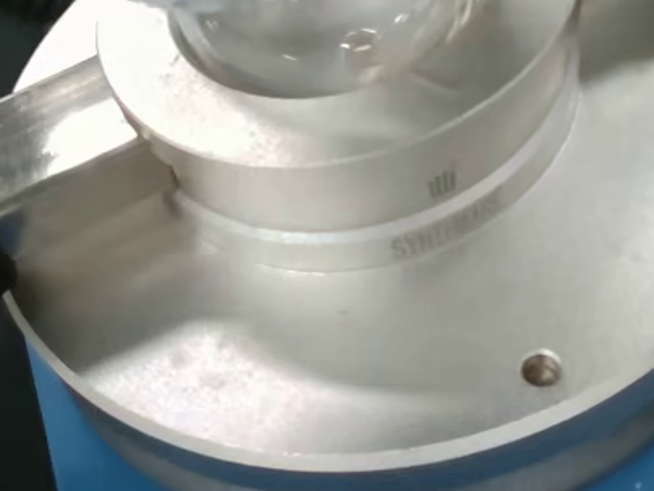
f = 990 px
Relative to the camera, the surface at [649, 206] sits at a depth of 16.0 centimeters.
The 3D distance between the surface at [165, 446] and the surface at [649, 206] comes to 8.5 centimeters.
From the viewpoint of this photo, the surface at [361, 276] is 16.1 centimeters away.
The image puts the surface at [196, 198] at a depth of 16.1 centimeters.
